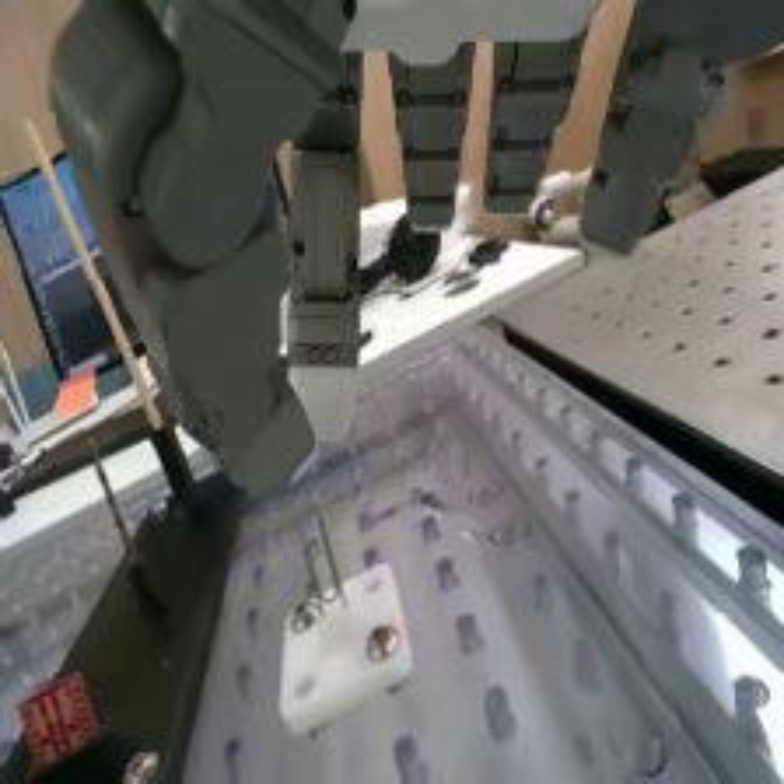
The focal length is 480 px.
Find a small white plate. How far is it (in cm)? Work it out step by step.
Pixel: (344, 673)
Edge pixels: (281, 679), (403, 618)
Size in pixels = √((403 - 281)² + (679 - 618)²) = 136 px
Real size ≈ 3.9 cm
Distance from the camera = focal length × real size / size in pixels = 480 × 3.9 / 136 = 13.8 cm
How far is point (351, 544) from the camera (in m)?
0.201
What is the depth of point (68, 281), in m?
0.948
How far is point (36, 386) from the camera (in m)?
2.277
